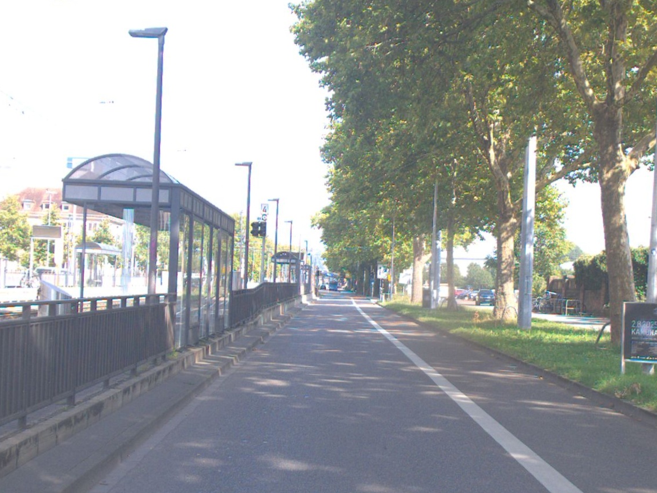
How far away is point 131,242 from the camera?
1474 centimetres

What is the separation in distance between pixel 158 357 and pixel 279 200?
3098 centimetres

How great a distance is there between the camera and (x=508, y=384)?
47.8 ft

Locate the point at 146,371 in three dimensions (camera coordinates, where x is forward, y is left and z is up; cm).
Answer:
(1216, 235, -154)

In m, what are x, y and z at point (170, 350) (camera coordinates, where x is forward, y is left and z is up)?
(13.92, 2.34, -1.47)

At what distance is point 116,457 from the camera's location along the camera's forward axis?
7.75m

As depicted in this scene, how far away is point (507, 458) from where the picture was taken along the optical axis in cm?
825

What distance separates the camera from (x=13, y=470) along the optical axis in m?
6.60

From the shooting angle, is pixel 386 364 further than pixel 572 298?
No

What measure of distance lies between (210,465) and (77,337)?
189 cm

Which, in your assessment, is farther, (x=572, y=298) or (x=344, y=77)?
(x=572, y=298)

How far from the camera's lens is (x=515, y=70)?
90.3 feet

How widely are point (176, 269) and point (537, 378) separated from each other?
242 inches

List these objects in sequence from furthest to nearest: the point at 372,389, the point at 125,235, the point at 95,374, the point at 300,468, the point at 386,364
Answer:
the point at 386,364, the point at 125,235, the point at 372,389, the point at 95,374, the point at 300,468

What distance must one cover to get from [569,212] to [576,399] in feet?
128

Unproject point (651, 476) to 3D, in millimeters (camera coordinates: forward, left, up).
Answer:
(7559, -2632, -1789)

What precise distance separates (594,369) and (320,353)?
7313 mm

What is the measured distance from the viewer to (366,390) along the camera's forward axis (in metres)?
13.4

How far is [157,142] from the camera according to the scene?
542 inches

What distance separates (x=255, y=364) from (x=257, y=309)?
44.0 feet

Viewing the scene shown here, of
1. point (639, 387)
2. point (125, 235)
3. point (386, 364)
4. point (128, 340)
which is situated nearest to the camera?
point (128, 340)

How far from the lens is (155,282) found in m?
13.7

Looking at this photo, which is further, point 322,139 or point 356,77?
point 322,139
